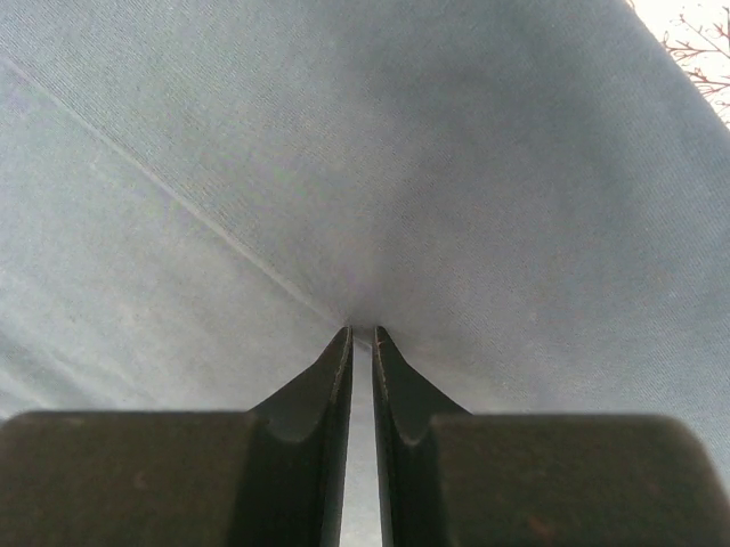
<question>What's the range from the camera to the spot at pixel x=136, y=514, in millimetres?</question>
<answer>The depth is 30 millimetres.</answer>
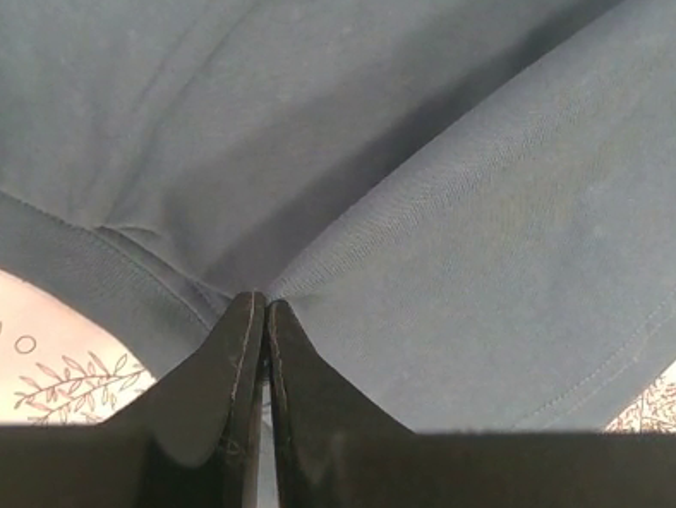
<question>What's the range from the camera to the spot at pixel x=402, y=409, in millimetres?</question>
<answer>The depth is 215 millimetres.</answer>
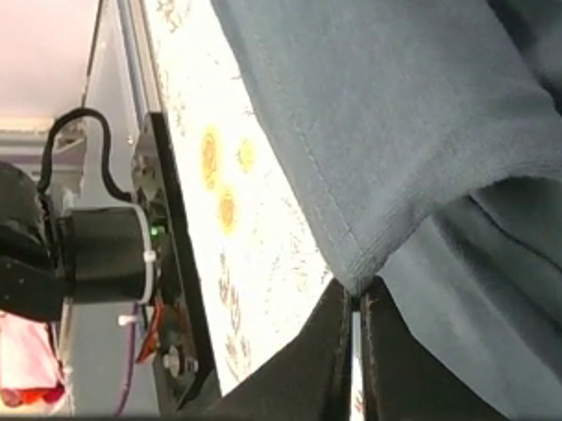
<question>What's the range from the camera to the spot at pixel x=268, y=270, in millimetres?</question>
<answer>The depth is 337 millimetres.</answer>
